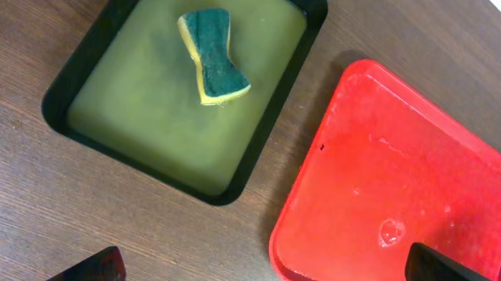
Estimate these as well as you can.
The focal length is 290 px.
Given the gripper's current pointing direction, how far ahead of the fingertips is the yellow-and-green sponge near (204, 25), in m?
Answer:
0.251 metres
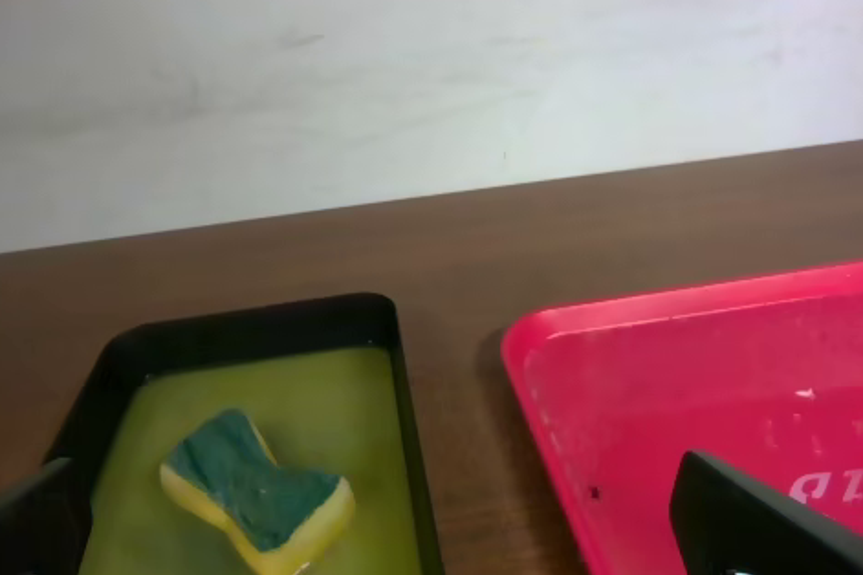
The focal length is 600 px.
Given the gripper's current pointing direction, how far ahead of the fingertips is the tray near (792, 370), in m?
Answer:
0.211 metres
